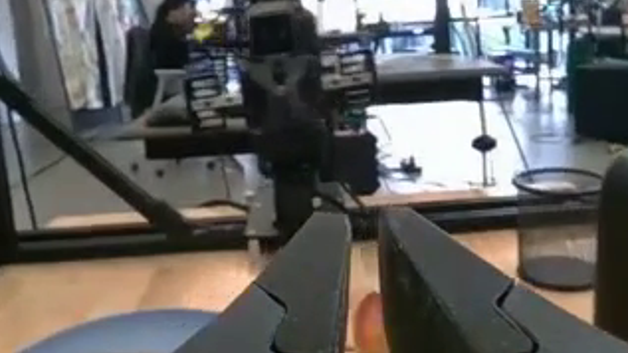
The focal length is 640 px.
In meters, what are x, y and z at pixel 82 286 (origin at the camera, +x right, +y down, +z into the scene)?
(-0.249, 0.117, 0.699)

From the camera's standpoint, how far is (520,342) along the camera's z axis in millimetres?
63

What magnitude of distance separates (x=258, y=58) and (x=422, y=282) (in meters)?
0.53

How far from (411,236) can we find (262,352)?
0.04 metres

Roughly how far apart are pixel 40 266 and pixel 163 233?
14.5 centimetres

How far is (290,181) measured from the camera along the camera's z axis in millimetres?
765

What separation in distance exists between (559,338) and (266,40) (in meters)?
0.57

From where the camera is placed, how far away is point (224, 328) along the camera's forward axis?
0.07 metres

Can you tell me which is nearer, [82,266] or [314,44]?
[314,44]

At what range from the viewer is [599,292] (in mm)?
419

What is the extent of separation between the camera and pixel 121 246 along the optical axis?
2.561 ft

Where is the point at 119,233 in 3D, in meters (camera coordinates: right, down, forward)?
(-0.244, 0.069, 0.812)

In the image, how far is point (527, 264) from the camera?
2.219 feet

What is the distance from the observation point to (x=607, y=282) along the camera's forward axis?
410 mm

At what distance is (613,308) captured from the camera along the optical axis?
40.5cm

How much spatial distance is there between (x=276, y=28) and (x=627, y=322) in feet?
1.26

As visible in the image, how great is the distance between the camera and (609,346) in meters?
0.06

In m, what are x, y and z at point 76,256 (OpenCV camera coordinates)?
(-0.286, 0.095, 0.779)

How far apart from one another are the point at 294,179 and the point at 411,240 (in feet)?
2.22
